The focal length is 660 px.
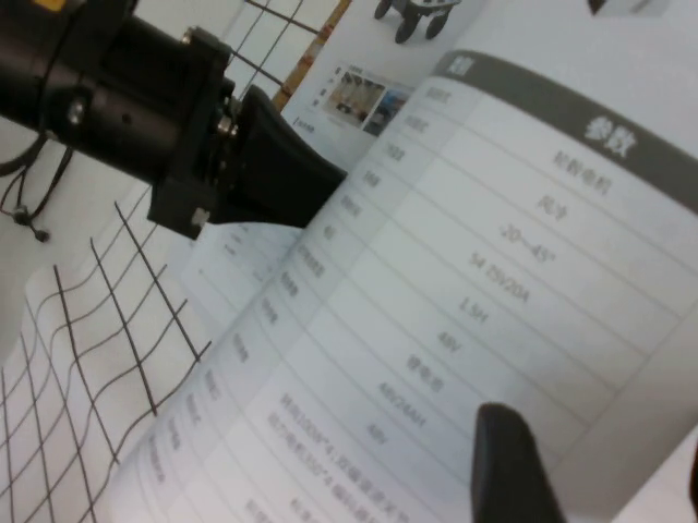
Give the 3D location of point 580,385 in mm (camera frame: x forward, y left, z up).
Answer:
(126, -44, -21)

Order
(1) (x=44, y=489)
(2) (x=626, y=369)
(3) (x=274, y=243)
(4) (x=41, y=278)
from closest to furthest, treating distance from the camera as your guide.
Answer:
(2) (x=626, y=369) < (3) (x=274, y=243) < (1) (x=44, y=489) < (4) (x=41, y=278)

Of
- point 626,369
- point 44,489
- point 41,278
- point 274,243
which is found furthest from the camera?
point 41,278

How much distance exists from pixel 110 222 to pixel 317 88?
0.815ft

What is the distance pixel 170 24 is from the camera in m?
0.645

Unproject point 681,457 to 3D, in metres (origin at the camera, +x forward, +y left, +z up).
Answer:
(0.190, -0.095, -0.052)

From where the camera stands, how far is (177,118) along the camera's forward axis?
25.1 cm

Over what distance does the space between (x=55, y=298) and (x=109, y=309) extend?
3.08 inches

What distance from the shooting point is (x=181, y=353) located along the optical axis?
397mm

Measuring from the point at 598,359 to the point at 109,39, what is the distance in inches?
8.03

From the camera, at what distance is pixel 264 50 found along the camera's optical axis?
489mm

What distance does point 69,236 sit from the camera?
616 millimetres

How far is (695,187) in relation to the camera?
0.393 ft

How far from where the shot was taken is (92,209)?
1.982ft

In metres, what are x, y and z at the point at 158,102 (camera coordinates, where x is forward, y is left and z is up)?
(0.248, 0.070, 0.064)

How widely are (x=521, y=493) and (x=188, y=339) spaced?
13.23 inches

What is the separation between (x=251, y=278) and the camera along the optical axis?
36.2 cm

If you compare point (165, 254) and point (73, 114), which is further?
point (165, 254)

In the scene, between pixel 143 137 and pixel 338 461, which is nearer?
pixel 338 461

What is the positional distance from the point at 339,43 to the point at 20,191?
1.742ft

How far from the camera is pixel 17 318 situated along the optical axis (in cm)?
62.2

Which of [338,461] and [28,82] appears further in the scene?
[28,82]

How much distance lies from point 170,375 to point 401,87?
0.212 meters
